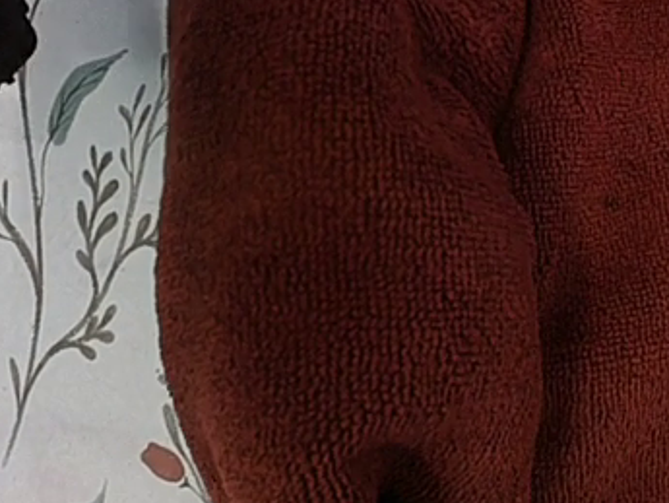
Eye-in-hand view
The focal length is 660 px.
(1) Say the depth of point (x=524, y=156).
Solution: 11.9cm.
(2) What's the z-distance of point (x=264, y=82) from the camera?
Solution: 8.7cm.
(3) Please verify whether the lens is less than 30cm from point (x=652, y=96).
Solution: Yep.
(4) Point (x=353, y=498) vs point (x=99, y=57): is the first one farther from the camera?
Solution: Nope.
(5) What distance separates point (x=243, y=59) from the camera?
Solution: 8.9cm.
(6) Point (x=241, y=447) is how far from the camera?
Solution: 8.1cm.
